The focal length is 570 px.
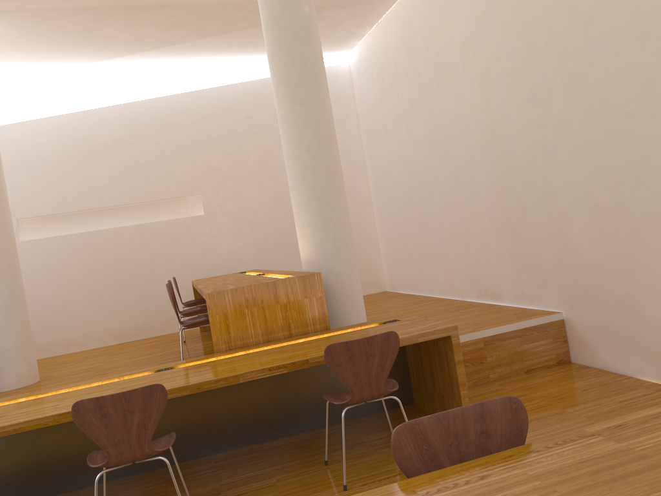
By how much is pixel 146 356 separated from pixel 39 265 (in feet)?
7.10

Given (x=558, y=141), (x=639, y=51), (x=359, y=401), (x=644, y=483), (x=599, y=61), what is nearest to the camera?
(x=644, y=483)

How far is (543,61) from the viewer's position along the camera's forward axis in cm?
400

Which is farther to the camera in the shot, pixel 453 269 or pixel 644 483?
pixel 453 269

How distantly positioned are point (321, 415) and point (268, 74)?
5183 millimetres

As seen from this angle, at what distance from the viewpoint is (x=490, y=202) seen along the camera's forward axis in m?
4.94

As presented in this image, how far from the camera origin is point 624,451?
1292 mm

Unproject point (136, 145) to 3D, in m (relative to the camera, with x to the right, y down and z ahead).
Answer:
(-2.37, -1.25, 6.98)

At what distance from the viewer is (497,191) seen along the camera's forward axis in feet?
15.8

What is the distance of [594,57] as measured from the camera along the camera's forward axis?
140 inches

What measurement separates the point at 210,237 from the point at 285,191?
1.13 m

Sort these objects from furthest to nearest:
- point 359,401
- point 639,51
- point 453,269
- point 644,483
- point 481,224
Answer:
point 453,269
point 481,224
point 639,51
point 359,401
point 644,483

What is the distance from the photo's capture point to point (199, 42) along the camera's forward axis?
20.8ft

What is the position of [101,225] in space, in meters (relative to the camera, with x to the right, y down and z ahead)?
(-2.82, -0.27, 7.06)

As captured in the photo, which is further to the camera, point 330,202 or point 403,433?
point 330,202

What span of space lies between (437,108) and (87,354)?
4.57 meters

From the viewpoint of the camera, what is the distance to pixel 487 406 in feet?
4.97

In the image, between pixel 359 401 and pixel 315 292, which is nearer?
pixel 359 401

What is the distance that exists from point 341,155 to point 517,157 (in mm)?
3494

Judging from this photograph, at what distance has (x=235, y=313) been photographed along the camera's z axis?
363 centimetres

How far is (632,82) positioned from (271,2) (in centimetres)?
253

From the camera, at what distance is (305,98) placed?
4225 millimetres

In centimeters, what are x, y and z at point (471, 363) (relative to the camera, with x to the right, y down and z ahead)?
(99, 81, 402)
